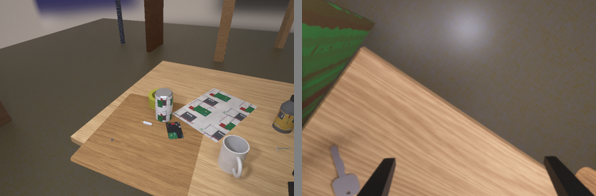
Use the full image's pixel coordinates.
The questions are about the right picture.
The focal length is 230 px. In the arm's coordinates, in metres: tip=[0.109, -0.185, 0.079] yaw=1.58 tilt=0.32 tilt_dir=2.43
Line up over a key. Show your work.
Key: at (343, 178)
Spot straight below the gripper: (437, 101)
Error right in the image ≈ -0.097 m
Error up in the image ≈ -0.073 m
Image right, in the arm's axes = (cos(yaw), sin(yaw)) = (cos(1.58), sin(1.58)) = (-0.009, 1.000)
Image up, in the arm's axes = (-sin(yaw), cos(yaw)) = (-1.000, -0.009)
Move = error right * image right + error up * image up = -0.097 * (-0.009, 1.000) + (-0.073) * (-1.000, -0.009) = (0.074, -0.096) m
Target = tip + move = (0.109, -0.185) + (0.074, -0.096) = (0.183, -0.281) m
Distance to move = sqrt(0.074^2 + (-0.096)^2) = 0.121 m
Lined up before the move (within 0.02 m)? 0.121 >= 0.02, so no
